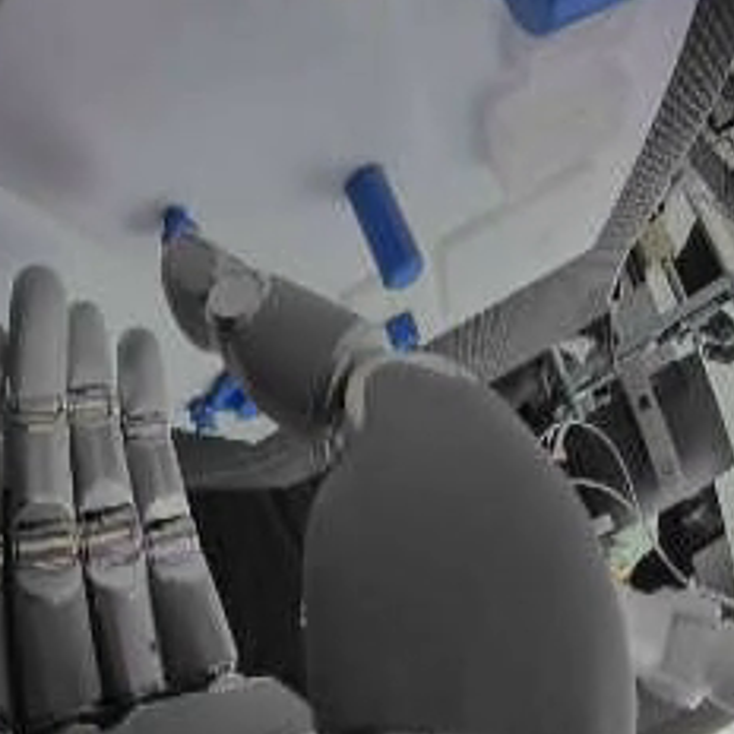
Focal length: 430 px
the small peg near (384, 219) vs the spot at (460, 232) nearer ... The small peg near (384, 219)
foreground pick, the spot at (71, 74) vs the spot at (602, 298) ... The spot at (71, 74)
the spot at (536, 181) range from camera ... 9.5 inches
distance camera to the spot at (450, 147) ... 7.5 inches
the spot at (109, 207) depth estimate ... 4.7 inches
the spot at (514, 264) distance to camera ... 13.3 inches
